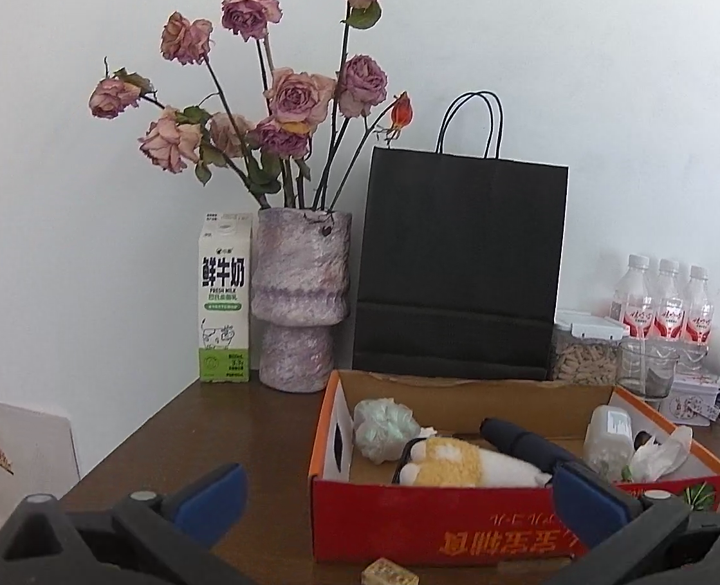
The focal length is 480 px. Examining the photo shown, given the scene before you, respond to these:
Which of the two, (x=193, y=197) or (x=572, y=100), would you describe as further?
(x=193, y=197)

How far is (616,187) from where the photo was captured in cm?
65.9

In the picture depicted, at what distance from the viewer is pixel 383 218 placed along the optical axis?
597mm

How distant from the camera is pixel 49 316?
777mm

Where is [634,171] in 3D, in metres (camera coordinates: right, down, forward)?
(0.423, -0.203, 0.653)

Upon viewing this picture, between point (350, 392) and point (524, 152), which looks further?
point (524, 152)

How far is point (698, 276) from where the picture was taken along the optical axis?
2.065 feet

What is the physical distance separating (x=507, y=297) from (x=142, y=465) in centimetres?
46.1

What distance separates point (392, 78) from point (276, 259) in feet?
1.07

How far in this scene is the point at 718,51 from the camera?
1.975 feet

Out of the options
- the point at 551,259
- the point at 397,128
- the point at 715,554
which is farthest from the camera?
the point at 551,259

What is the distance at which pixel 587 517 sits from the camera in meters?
0.10

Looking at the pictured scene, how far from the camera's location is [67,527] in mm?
70

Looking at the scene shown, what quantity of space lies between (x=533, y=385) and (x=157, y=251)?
1.972 ft

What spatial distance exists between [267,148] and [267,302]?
7.71 inches

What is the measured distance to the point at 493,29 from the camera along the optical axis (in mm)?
647

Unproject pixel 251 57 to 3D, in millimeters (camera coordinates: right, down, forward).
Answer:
(-175, -374, 686)

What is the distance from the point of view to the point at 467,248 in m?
0.59

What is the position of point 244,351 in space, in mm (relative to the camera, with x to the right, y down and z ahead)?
(-161, 78, 650)

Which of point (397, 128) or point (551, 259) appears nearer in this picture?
point (397, 128)

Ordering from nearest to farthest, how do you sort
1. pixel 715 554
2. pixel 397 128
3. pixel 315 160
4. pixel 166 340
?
1. pixel 715 554
2. pixel 397 128
3. pixel 315 160
4. pixel 166 340

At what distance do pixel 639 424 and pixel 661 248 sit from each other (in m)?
0.37

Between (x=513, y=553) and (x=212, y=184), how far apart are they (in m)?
0.65
